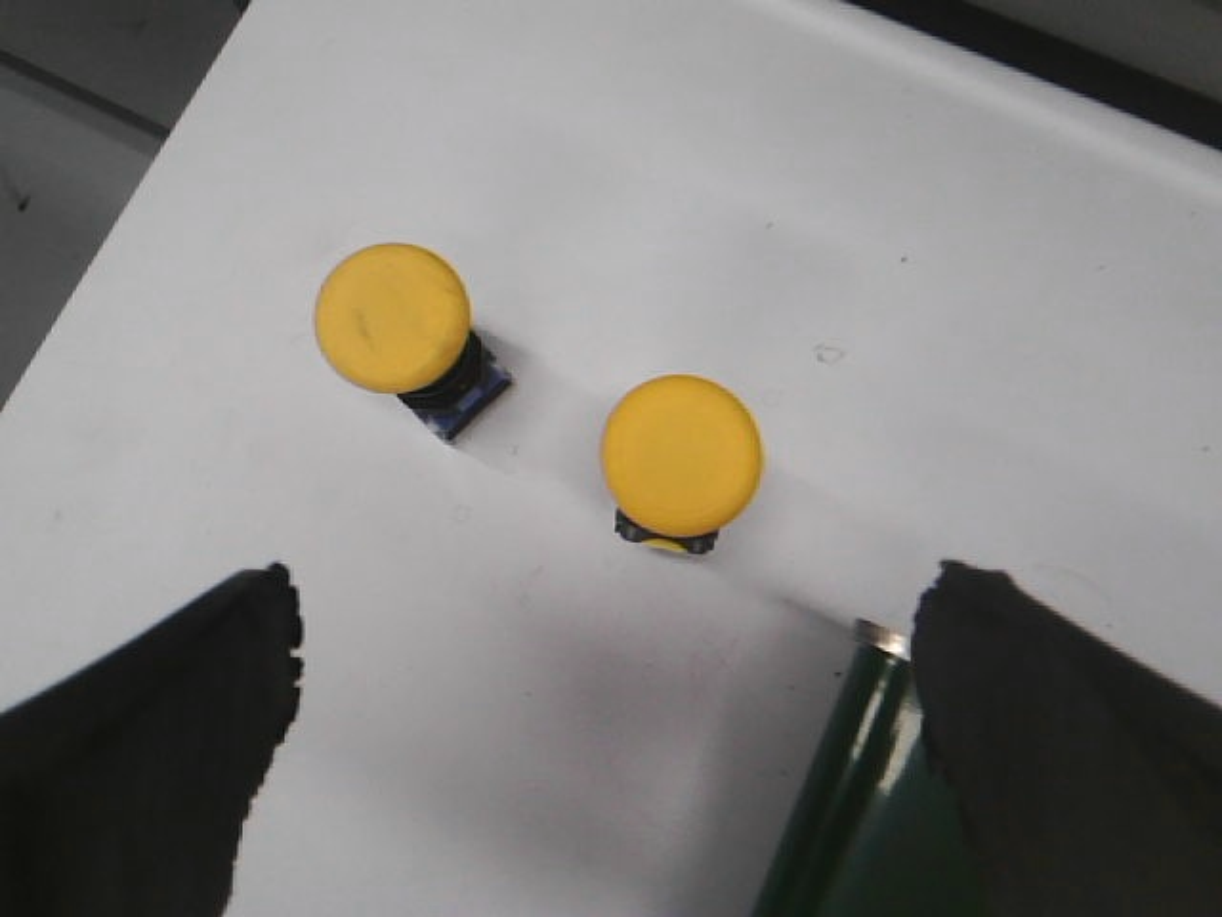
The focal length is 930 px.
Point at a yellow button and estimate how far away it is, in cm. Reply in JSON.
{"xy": [392, 314], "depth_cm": 22.7}
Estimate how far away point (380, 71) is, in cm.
32.5
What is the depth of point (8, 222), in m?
1.160
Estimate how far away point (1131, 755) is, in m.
0.080
